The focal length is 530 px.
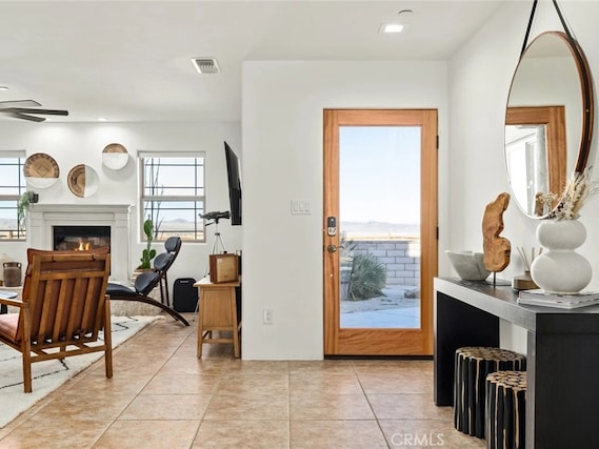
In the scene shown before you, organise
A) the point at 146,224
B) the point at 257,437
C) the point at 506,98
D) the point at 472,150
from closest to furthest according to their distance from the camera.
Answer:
the point at 257,437, the point at 506,98, the point at 472,150, the point at 146,224

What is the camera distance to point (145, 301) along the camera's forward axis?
5.78 m

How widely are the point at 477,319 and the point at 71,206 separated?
5540 millimetres

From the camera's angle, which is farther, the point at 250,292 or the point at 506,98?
the point at 250,292

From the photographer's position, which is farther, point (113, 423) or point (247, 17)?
point (247, 17)

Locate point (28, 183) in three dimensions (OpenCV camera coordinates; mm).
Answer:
(-3567, -541, 6971)

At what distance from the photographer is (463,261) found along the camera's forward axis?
9.81ft

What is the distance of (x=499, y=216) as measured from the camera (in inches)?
108

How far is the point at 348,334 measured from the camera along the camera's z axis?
4.22 meters

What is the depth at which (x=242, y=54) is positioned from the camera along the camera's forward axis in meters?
4.07

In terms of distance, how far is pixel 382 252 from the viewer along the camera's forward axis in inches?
168

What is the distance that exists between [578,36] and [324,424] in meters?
2.20

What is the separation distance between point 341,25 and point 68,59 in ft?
7.32

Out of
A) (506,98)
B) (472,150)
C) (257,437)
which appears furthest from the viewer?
(472,150)

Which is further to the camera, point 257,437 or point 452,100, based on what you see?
point 452,100

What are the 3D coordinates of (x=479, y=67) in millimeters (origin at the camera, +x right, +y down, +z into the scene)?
(1187, -1036, 3559)

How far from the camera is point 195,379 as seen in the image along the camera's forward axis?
143 inches

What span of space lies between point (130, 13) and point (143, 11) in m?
0.10

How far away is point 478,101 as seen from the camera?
3.58 metres

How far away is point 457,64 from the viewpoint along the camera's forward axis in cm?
400

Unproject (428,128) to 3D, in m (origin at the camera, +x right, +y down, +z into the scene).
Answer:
(1.02, -0.76, 4.26)

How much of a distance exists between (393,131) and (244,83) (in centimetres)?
124

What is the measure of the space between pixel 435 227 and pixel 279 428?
2.17 m
